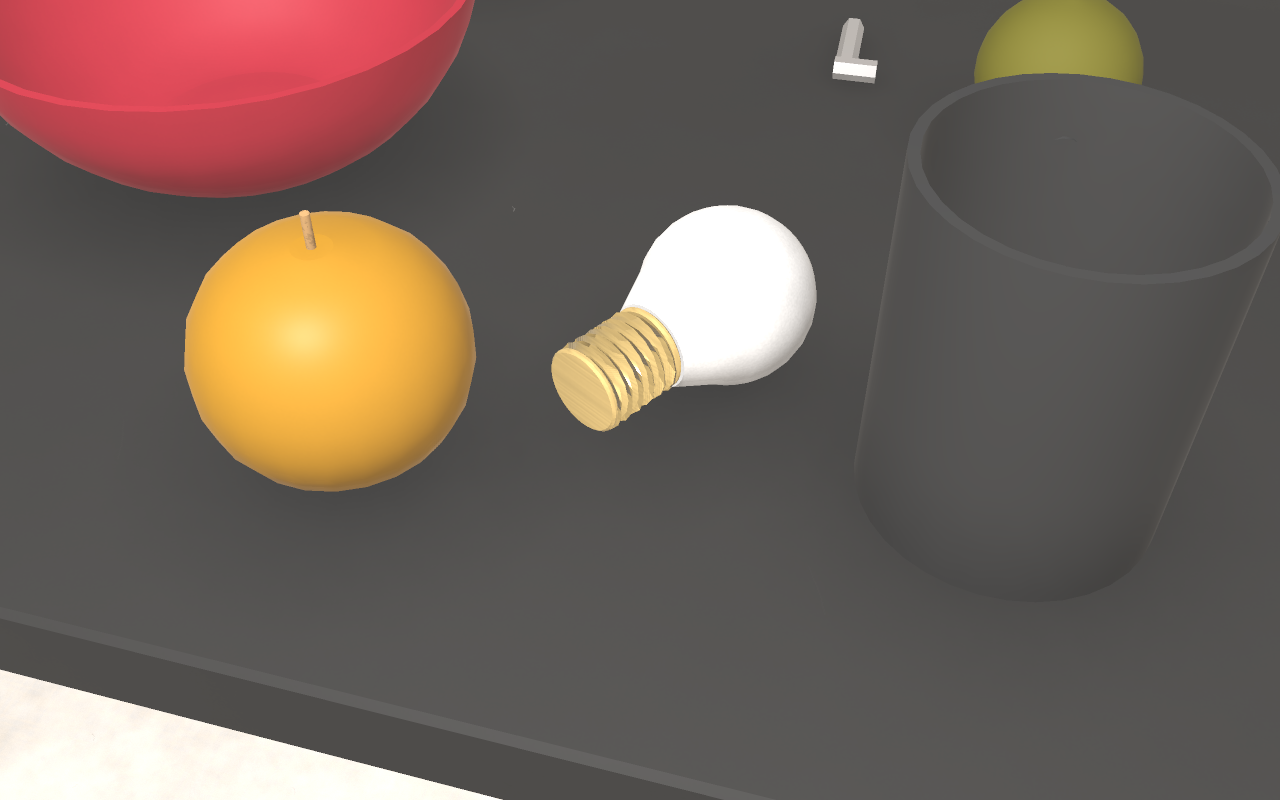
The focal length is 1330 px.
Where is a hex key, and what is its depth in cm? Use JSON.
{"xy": [850, 55], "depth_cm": 51.7}
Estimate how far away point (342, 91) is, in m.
0.400
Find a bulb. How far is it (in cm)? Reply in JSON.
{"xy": [694, 316], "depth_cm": 35.6}
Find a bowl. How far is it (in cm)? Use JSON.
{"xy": [216, 70], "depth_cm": 51.1}
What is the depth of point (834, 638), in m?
0.327
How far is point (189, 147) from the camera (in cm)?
39.6
